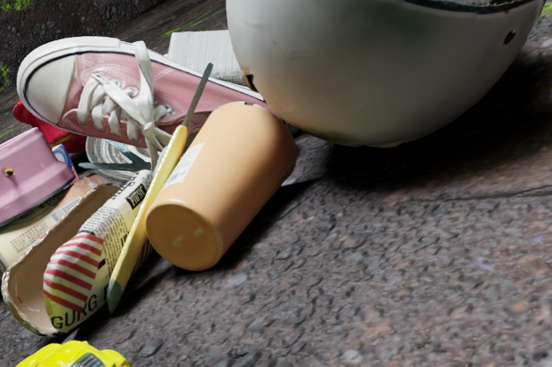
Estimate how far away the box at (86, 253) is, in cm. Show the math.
Edge pixels: (9, 309), (152, 173)
Actual size across the view ≈ 14.4 cm
Size in the image = √((152 − 9)² + (309 − 173)²) = 197 px
Focal length ≈ 810 px
Depth = focal length × actual size ÷ size in the image = 810 × 14.4 ÷ 197 = 59.2 cm
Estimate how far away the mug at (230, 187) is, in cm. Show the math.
Edge pixels: (274, 115), (159, 254)
Actual size across the view ≈ 13.1 cm
Size in the image = √((274 − 159)² + (254 − 115)²) = 180 px
Depth = focal length × actual size ÷ size in the image = 810 × 13.1 ÷ 180 = 59.0 cm
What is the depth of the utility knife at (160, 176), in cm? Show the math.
Edge pixels: (211, 64), (109, 313)
Actual size across the view ≈ 19.8 cm
Size in the image = √((211 − 109)² + (313 − 64)²) = 269 px
Depth = focal length × actual size ÷ size in the image = 810 × 19.8 ÷ 269 = 59.6 cm
